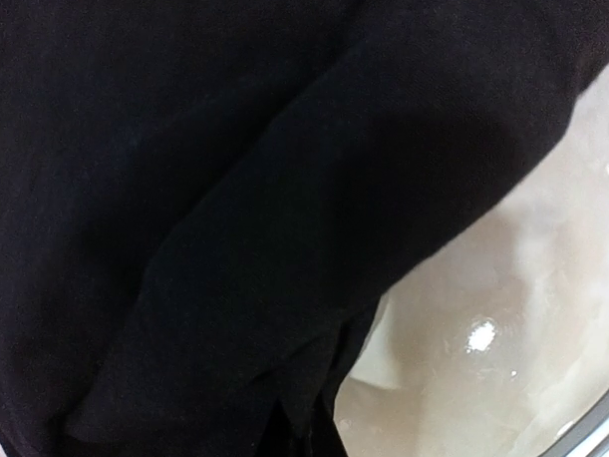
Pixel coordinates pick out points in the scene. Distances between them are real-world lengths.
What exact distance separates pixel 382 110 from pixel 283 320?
62mm

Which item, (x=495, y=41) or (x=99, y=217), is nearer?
(x=495, y=41)

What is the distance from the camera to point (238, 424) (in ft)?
0.322

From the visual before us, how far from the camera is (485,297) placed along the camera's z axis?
92 mm

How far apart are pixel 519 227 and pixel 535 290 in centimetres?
2.1

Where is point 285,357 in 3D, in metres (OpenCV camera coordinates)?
(-0.005, 0.036, 0.091)

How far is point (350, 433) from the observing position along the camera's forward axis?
0.339 feet

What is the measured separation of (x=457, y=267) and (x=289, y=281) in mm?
50

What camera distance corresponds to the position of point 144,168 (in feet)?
0.330

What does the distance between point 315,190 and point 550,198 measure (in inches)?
2.89

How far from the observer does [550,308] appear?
0.087m

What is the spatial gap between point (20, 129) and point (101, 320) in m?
0.091

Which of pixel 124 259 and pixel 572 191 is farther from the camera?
pixel 124 259

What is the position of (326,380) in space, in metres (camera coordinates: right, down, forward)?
(0.007, 0.048, 0.099)

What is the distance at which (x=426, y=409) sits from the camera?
0.097 metres

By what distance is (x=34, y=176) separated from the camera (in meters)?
0.107

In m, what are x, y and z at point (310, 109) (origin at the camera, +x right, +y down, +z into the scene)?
(0.002, -0.033, 0.090)

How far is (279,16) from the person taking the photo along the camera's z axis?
0.305 feet

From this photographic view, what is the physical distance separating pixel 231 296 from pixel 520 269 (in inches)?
3.41

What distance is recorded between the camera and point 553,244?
0.086 meters
